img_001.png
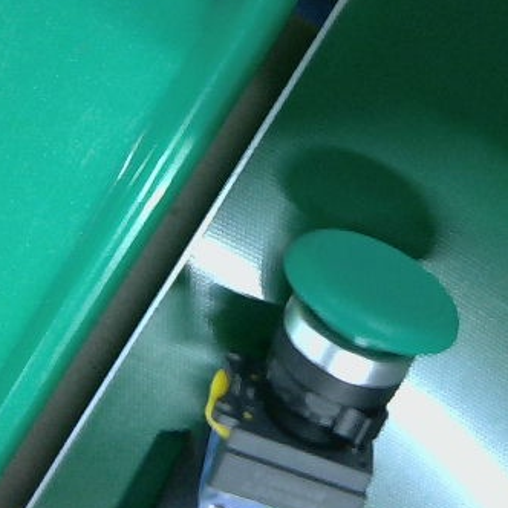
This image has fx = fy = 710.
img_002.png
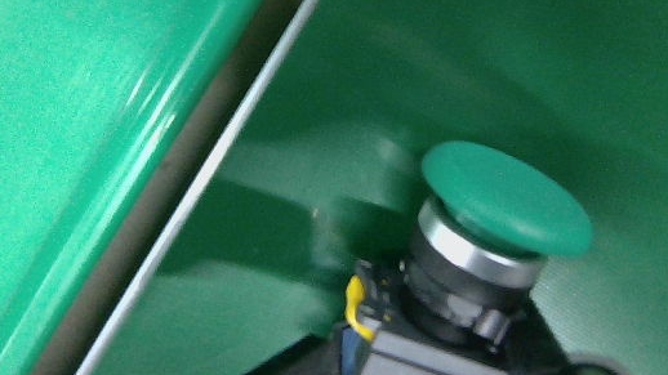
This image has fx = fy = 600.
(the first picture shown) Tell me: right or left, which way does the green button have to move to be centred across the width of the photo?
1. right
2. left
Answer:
2
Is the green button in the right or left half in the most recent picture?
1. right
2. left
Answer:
1
